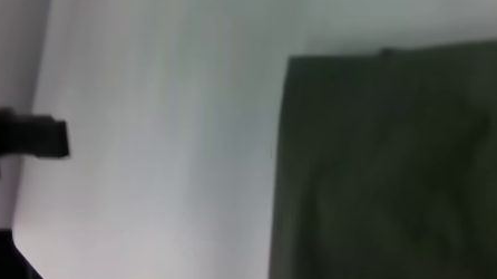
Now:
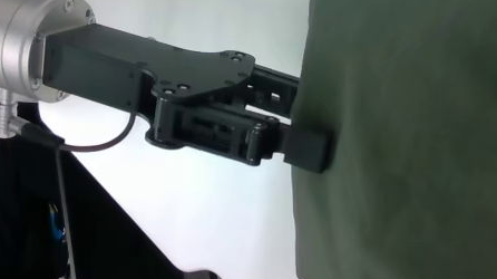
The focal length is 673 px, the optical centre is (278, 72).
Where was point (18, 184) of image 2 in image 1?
out of view
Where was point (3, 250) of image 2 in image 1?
out of view
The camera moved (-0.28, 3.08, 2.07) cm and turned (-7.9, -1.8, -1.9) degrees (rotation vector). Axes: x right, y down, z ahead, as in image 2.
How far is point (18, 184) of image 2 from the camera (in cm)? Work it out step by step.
Same point in image 1: out of view, so can't triangulate
Estimated depth ≈ 186.9 cm
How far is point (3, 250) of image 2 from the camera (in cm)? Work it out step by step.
Same point in image 1: out of view, so can't triangulate
Estimated depth ≈ 180.3 cm
